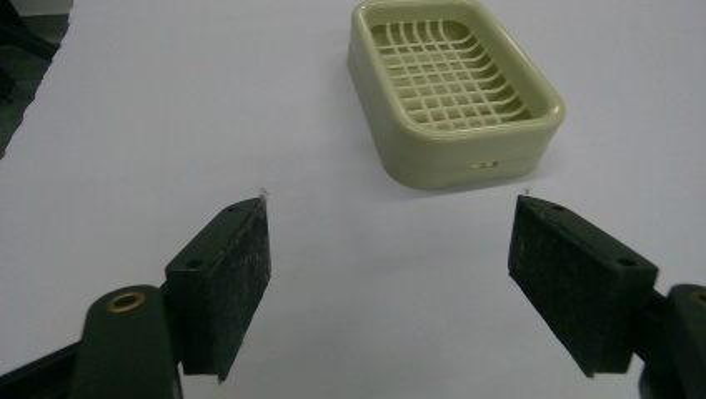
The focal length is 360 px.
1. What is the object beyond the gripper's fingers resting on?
A white surface
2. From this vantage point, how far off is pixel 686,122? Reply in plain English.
Looks like 21.8 centimeters.
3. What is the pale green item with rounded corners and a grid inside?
It looks like a soap dish with a slatted draining insert.
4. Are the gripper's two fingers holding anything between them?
No, nothing.
